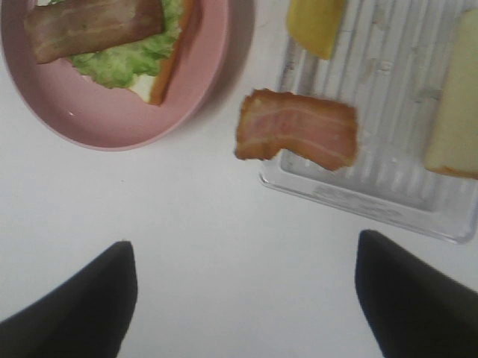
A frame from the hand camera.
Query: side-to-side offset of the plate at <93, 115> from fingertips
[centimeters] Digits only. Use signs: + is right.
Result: -12.3
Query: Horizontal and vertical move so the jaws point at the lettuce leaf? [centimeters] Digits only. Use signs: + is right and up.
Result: (-9.4, 3.9)
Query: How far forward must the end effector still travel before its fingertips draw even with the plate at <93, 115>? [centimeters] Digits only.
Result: 22.4
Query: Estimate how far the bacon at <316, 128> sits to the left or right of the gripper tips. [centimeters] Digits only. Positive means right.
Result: 6.0
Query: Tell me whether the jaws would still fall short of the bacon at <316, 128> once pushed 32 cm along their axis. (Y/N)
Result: N.
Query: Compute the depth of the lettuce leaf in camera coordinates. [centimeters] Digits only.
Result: 30.0
